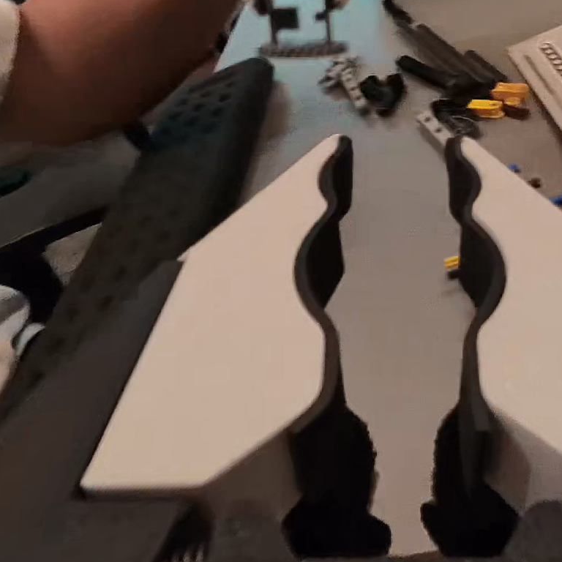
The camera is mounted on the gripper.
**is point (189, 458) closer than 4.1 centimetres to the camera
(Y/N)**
N

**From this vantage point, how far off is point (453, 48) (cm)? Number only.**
37.6

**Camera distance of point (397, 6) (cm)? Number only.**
46.0

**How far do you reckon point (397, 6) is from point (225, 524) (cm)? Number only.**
48.3

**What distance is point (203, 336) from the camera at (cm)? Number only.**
8.7

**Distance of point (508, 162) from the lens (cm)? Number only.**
29.3

